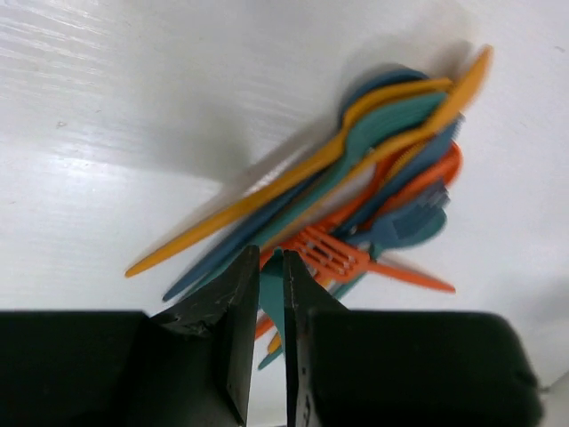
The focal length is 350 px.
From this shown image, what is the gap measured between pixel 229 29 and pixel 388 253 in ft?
0.55

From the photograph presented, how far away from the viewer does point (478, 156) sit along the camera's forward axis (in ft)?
0.69

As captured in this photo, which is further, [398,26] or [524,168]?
[524,168]

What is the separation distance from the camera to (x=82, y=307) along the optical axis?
185 mm

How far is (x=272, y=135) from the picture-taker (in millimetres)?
162

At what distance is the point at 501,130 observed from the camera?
20.5 centimetres

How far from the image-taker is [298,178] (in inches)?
6.71

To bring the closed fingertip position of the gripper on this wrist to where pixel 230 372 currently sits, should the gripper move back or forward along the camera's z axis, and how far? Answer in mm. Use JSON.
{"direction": "back", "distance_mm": 67}

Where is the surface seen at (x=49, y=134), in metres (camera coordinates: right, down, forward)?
(-0.091, -0.032, 0.134)

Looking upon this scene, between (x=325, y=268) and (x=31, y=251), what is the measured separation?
0.14 metres

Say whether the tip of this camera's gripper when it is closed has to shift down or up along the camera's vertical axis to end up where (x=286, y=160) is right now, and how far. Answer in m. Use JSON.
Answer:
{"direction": "up", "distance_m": 0.044}

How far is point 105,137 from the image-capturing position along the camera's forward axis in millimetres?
140

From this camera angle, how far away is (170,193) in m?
0.16

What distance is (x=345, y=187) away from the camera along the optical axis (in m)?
0.19

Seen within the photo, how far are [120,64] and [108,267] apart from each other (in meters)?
0.10

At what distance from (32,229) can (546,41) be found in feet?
0.87

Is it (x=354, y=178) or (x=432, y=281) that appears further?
(x=432, y=281)

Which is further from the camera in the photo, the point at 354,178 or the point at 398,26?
the point at 354,178

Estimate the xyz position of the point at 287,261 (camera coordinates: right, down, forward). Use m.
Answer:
(0.001, 0.016, 0.125)

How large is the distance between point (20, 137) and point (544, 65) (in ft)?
0.83

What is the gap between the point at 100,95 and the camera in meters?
0.13

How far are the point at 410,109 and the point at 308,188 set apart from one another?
60 millimetres

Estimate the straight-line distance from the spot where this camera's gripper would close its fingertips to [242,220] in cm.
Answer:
3.9

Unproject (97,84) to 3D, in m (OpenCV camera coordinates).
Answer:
(-0.070, -0.049, 0.129)

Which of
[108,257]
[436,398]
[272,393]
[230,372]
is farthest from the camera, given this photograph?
[272,393]

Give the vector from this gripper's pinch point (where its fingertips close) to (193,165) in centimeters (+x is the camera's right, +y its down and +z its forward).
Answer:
(-3.5, -4.0, 0.9)

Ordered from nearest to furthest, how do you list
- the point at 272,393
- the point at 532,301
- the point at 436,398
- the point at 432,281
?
the point at 436,398 → the point at 432,281 → the point at 272,393 → the point at 532,301
